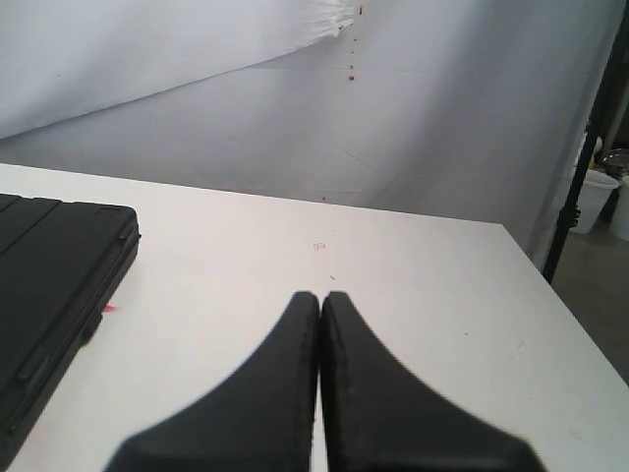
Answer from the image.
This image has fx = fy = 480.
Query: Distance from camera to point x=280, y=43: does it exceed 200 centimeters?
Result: No.
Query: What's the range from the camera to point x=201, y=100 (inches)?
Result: Approximately 36.7 inches.
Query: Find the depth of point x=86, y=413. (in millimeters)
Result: Around 337 millimeters.
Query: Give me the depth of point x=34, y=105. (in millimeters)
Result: Depth: 921 millimeters.
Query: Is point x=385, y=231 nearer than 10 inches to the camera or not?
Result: No.
